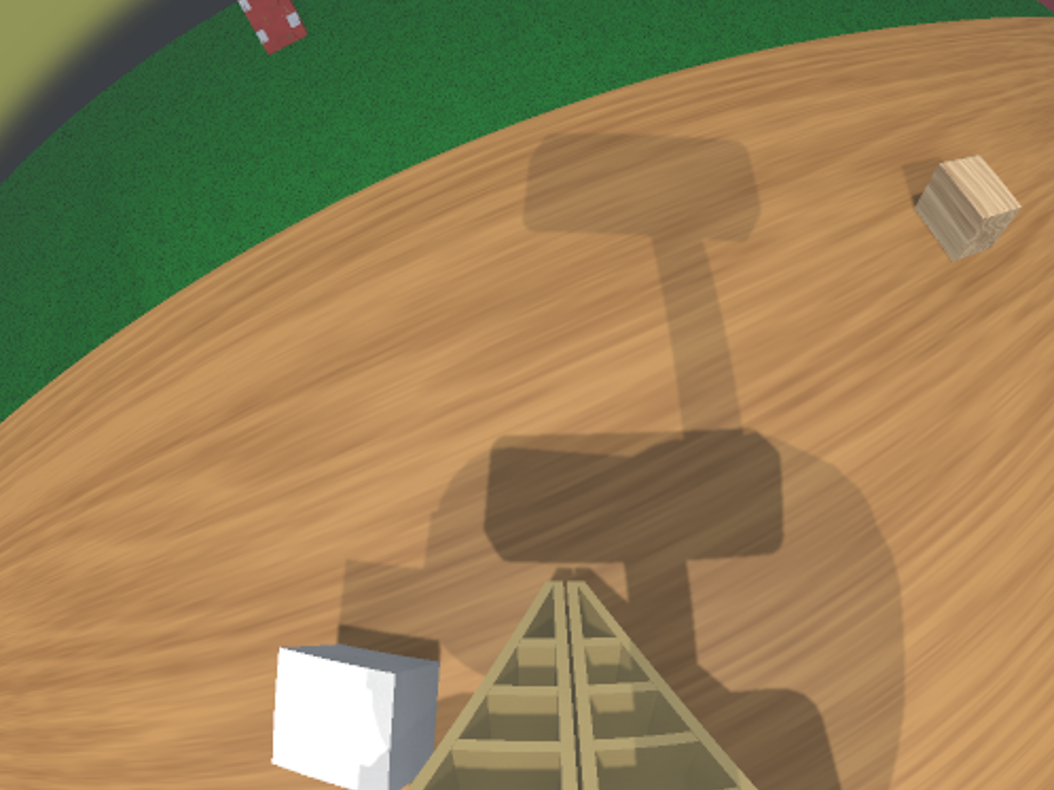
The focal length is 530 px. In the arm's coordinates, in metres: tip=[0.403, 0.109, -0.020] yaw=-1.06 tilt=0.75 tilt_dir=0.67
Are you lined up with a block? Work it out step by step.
Block: pixel (966, 206)
Going straight down, the gripper lands at: (569, 606)
Gap right in the picture ≈ 0.140 m
Gap up in the picture ≈ 0.104 m
Picture right, in the arm's axes = (cos(yaw), sin(yaw)) = (cos(-1.06), sin(-1.06)) = (0.489, -0.872)
Picture up, in the arm's axes = (-sin(yaw), cos(yaw)) = (0.872, 0.489)
Move = gap right · picture right + gap up · picture up = 0.140 · (0.489, -0.872) + 0.104 · (0.872, 0.489) = (0.159, -0.071) m
New position = tip + move = (0.403, 0.109) + (0.159, -0.071) = (0.562, 0.038) m
Distance to move = √(0.159² + (-0.071)²) = 0.174 m
Lined up (within 0.02 m)? 0.174 ≥ 0.02, so no
